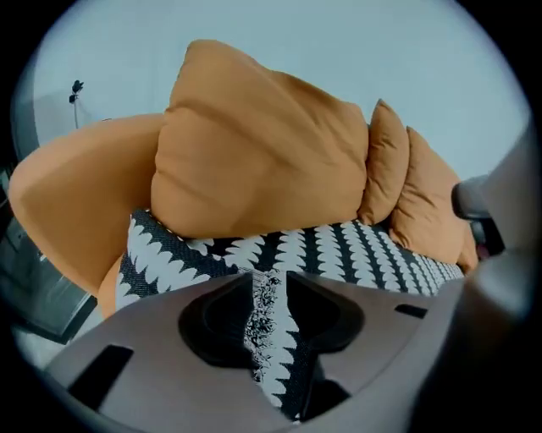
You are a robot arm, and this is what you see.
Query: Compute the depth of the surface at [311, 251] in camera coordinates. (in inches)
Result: Somewhere near 7.8 in.
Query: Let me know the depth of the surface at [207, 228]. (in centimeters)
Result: About 15.5 cm.
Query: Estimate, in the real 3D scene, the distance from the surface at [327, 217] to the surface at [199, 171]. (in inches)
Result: 8.9 in
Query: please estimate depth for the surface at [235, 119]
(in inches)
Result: That's 5.3 in.
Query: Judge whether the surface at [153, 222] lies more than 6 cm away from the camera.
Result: Yes.
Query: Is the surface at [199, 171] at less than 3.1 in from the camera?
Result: No.
